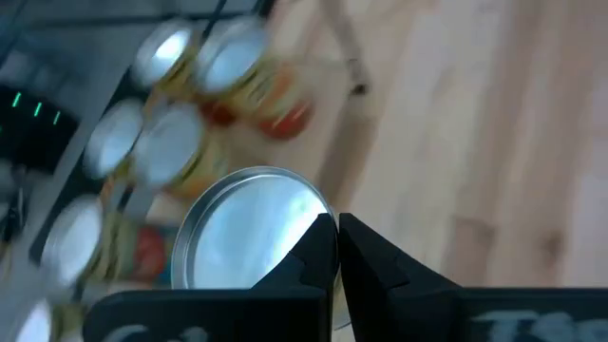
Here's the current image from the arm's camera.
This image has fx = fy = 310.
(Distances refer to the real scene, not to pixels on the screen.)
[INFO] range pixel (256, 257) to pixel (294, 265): 2.3 inches
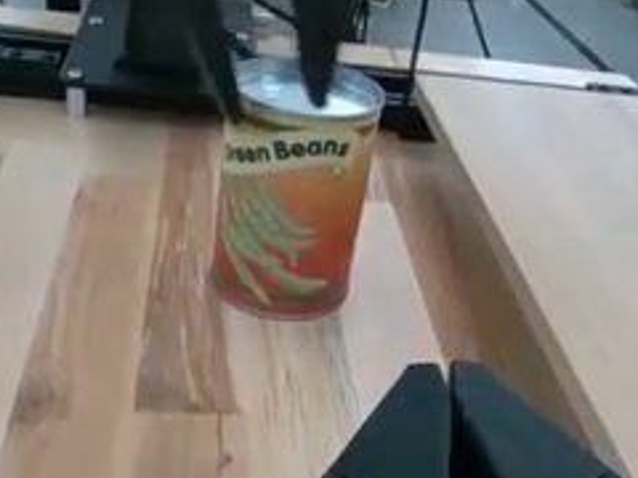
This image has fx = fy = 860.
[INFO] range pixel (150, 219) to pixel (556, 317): 8.5 inches
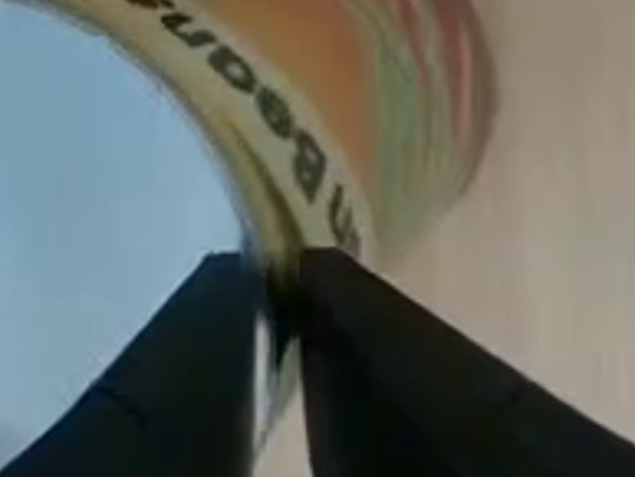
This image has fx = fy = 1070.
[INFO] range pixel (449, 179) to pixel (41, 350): 3.1 inches
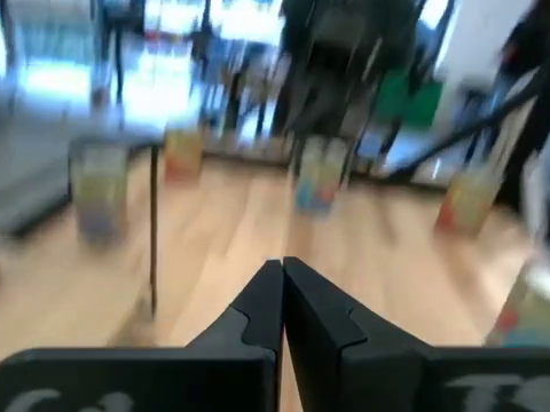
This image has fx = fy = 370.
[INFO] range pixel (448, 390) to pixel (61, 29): 190.5 inches
